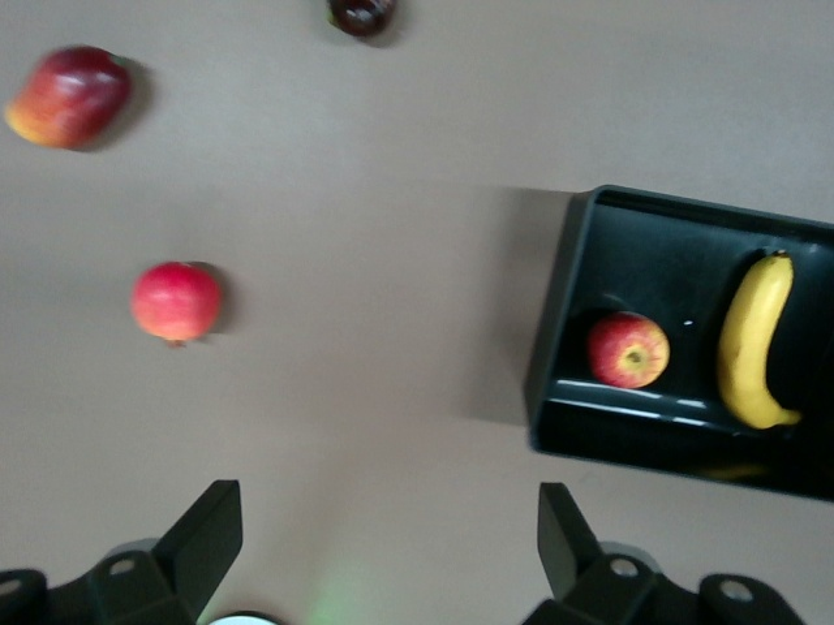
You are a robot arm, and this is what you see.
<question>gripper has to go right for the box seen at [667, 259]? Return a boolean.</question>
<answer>True</answer>
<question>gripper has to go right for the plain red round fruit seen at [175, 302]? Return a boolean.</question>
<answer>False</answer>
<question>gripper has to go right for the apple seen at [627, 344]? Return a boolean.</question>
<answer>True</answer>
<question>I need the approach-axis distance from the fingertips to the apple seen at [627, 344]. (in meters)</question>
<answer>0.30 meters.</answer>
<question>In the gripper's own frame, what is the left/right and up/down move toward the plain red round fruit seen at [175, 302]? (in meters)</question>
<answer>Left by 0.22 meters, then up by 0.05 meters.</answer>
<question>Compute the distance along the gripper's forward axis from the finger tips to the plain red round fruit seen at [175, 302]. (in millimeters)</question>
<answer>316 millimeters.</answer>
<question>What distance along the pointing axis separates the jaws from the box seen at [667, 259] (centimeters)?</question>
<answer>35 centimeters.</answer>
